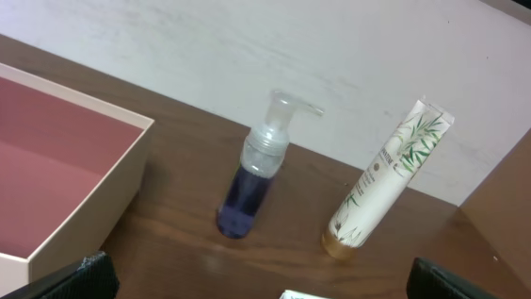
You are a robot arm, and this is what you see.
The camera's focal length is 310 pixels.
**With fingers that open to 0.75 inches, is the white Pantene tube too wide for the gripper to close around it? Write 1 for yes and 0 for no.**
1

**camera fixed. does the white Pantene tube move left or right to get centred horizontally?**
Left.

